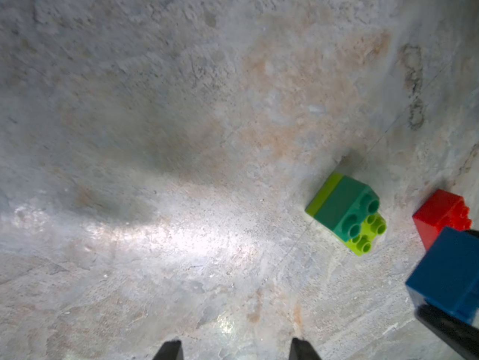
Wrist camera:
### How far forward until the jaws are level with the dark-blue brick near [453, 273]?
1.3 in.

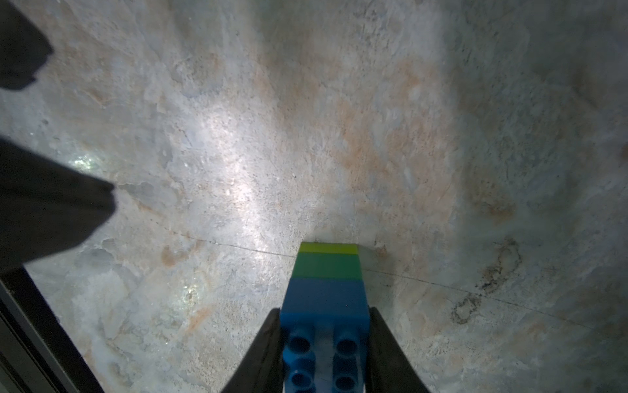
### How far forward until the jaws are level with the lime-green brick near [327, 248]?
1.2 in.

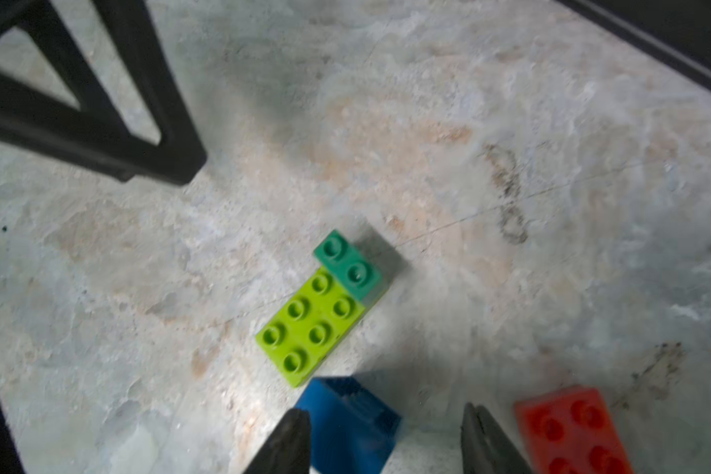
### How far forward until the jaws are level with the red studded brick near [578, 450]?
0.8 in.

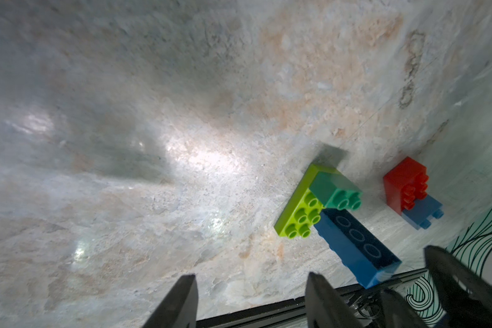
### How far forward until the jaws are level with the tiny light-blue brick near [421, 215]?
4.3 in.

